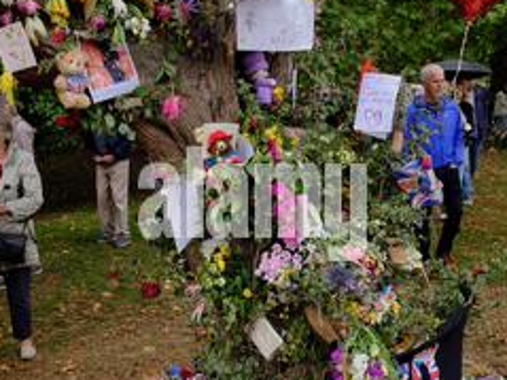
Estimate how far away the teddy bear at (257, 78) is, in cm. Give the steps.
Edges: (249, 52), (268, 107)
Physical size ≈ 25.5 cm
Size in the image = √((268 - 249)² + (107 - 52)²) = 58 px
Focal length ≈ 910 px
Depth = focal length · physical size / size in the image = 910 · 25.5 / 58 = 400.1 cm
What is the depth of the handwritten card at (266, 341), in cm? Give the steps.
Edges: (253, 323), (276, 353)
Physical size ≈ 15.6 cm
Size in the image = √((276 - 253)² + (353 - 323)²) = 38 px
Depth = focal length · physical size / size in the image = 910 · 15.6 / 38 = 373.6 cm
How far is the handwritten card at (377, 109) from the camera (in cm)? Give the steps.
Edges: (383, 73), (371, 137)
Physical size ≈ 27.6 cm
Size in the image = √((383 - 371)² + (137 - 73)²) = 65 px
Depth = focal length · physical size / size in the image = 910 · 27.6 / 65 = 386.4 cm
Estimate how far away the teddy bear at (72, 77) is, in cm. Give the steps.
Edges: (70, 45), (79, 110)
Physical size ≈ 25.7 cm
Size in the image = √((79 - 70)² + (110 - 45)²) = 66 px
Depth = focal length · physical size / size in the image = 910 · 25.7 / 66 = 354.3 cm
